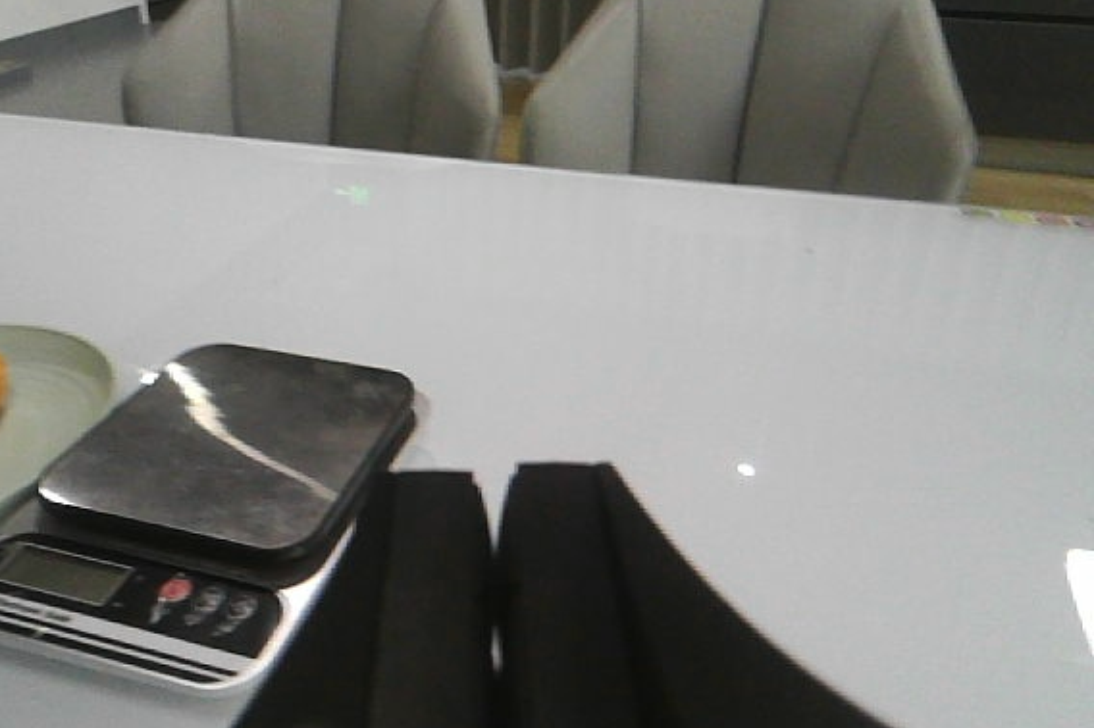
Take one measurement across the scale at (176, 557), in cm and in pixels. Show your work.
Real span ≈ 19.2 cm
Edge pixels: (73, 661), (348, 365)
Apparent span = √((348 − 73)² + (661 − 365)²) = 404 px
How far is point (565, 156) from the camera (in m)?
1.105
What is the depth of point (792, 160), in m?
1.085
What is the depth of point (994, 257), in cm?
71.6
